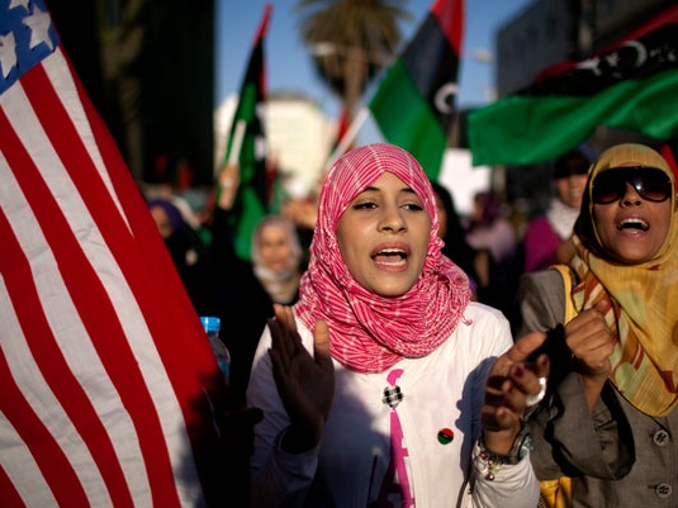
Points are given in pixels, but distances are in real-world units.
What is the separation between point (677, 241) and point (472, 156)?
230cm

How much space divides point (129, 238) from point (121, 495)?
0.72m

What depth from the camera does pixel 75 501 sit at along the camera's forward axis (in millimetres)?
1747

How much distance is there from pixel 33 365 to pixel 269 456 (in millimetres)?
694

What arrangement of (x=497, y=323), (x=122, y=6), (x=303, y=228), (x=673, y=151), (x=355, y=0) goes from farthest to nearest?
(x=355, y=0)
(x=122, y=6)
(x=303, y=228)
(x=673, y=151)
(x=497, y=323)

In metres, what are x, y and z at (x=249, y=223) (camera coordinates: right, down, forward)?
(-0.93, -0.31, 6.38)

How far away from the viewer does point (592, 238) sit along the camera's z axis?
7.54 ft

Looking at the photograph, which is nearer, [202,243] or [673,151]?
[673,151]

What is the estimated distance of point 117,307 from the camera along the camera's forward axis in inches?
68.1

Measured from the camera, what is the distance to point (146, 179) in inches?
827

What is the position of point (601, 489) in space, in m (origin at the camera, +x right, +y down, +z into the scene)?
(0.87, 0.78, 2.02)

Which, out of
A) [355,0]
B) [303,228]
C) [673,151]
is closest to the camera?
[673,151]

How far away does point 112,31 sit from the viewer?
1671cm

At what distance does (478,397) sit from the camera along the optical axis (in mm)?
1849

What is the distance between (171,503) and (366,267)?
0.86 metres

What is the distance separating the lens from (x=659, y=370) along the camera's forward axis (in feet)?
6.60

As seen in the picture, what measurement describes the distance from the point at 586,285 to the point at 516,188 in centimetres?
1685

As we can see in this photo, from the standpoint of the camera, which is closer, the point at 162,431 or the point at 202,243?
the point at 162,431

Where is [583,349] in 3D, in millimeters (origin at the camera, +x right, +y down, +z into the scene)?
(650, 252, 1617)

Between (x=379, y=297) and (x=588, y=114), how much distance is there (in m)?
2.53

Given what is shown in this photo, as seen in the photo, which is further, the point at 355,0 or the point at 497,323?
the point at 355,0

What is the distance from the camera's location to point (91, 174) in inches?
68.9

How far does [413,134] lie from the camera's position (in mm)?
5071
